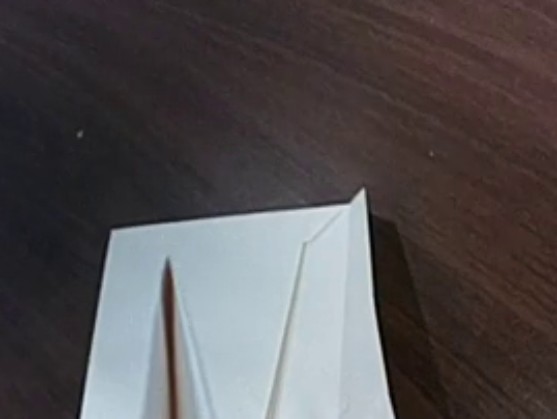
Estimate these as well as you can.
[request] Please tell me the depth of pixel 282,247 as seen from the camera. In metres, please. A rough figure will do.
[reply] around 0.27 metres
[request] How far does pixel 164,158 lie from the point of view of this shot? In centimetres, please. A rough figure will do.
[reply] around 32 centimetres
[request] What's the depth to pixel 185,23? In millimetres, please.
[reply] around 352 millimetres
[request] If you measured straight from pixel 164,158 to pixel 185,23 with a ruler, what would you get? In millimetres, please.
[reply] around 80 millimetres
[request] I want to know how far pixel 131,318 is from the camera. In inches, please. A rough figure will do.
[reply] around 11 inches
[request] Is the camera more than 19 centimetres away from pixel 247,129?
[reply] yes
